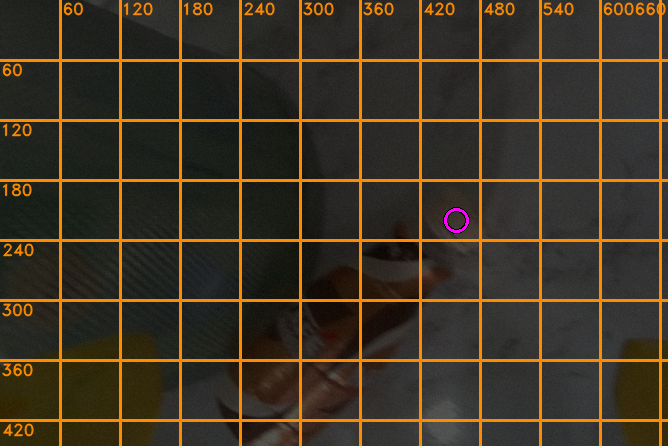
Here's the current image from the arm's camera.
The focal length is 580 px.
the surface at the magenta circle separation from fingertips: 0.182 meters
